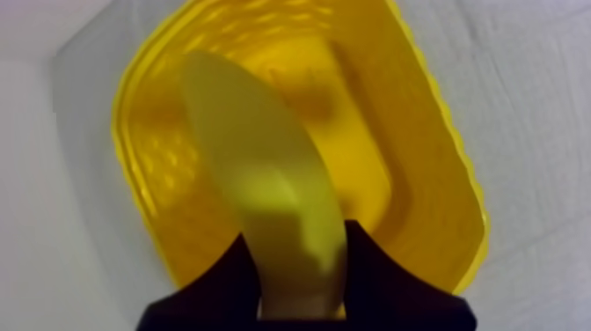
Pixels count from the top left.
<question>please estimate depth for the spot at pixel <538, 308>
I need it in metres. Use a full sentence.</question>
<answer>The camera is separated from the spot at pixel <538, 308> by 0.251m.</answer>
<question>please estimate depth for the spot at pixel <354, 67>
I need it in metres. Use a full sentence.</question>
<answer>The camera is separated from the spot at pixel <354, 67> by 0.266m.</answer>
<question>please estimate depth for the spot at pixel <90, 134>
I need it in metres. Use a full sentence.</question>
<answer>The camera is separated from the spot at pixel <90, 134> by 0.364m.</answer>
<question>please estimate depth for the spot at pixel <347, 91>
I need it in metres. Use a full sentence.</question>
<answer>The camera is separated from the spot at pixel <347, 91> by 0.277m.</answer>
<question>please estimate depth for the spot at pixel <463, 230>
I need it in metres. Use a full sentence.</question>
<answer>The camera is separated from the spot at pixel <463, 230> by 0.171m.</answer>
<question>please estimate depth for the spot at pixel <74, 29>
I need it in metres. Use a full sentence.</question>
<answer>The camera is separated from the spot at pixel <74, 29> by 0.349m.</answer>
